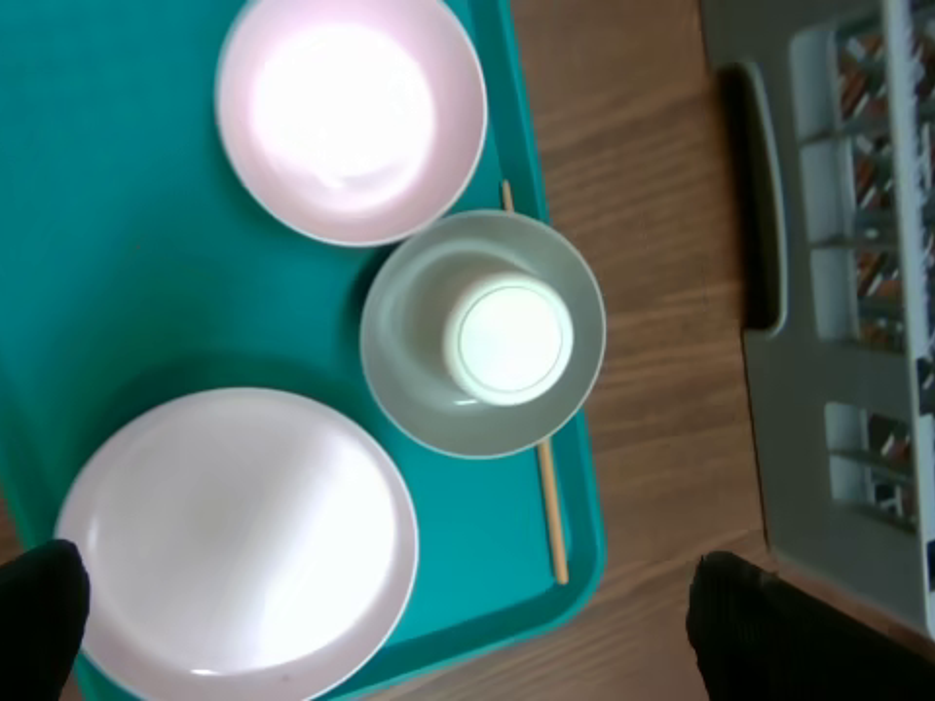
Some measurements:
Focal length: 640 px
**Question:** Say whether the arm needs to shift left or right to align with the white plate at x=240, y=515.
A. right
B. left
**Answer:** B. left

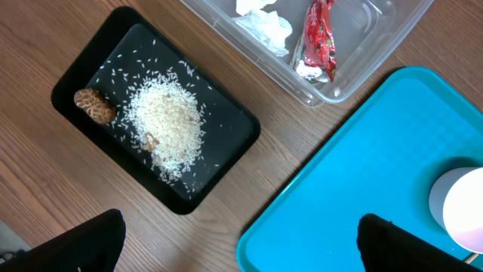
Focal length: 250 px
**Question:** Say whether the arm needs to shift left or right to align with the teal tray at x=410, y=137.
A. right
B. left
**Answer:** A. right

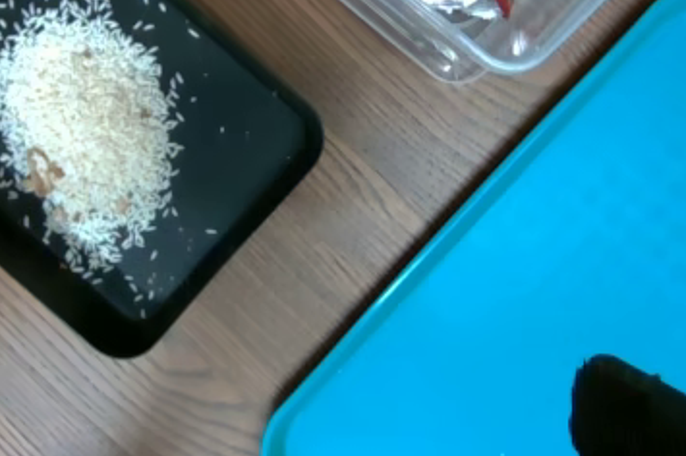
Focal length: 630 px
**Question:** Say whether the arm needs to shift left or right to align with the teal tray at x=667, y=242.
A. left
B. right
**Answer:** B. right

